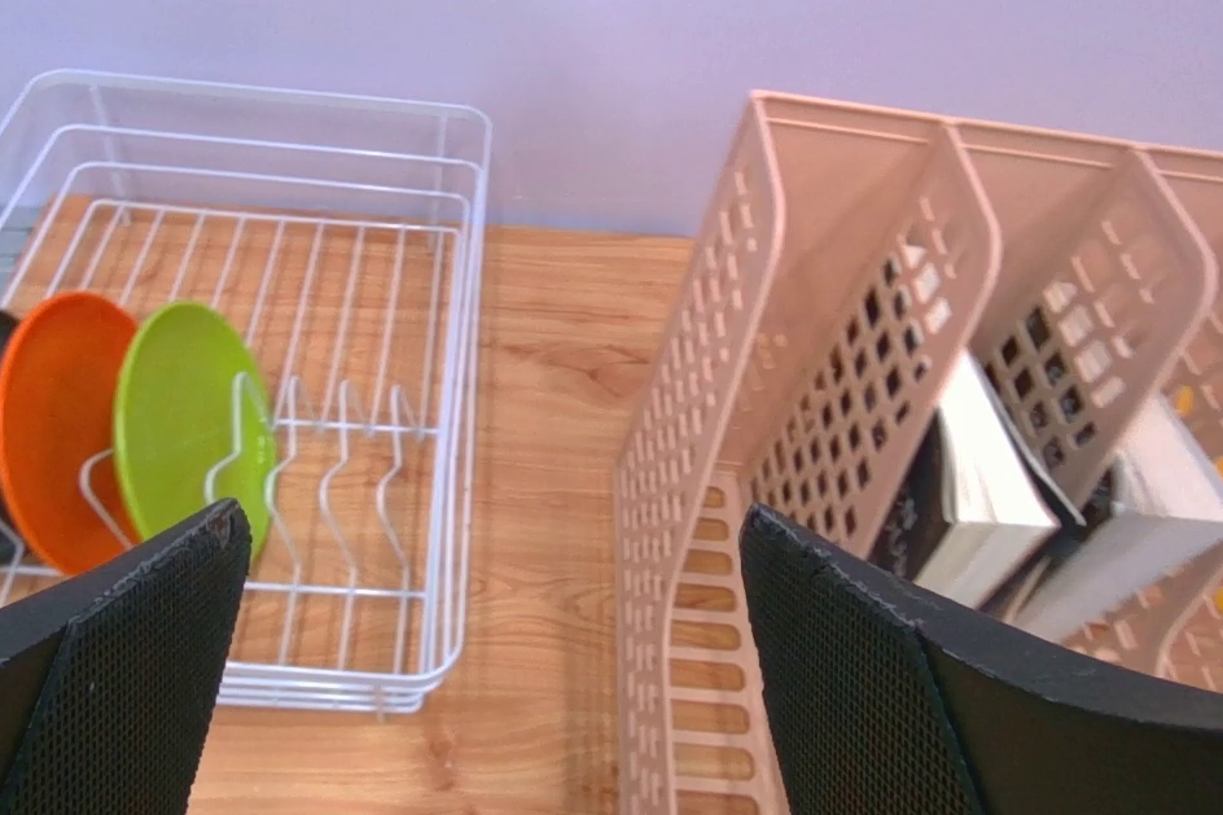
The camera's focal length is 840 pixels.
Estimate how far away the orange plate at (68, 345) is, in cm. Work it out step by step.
Physical size: about 13.6 cm
Opposite edges: (52, 565), (68, 293)
Apparent size = sqrt((68 - 52)^2 + (565 - 293)^2) = 272 px
Distance from the camera = focal length * physical size / apparent size = 840 * 13.6 / 272 = 42.0 cm
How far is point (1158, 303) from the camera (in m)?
0.324
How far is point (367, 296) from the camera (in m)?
0.625
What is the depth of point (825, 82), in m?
0.594
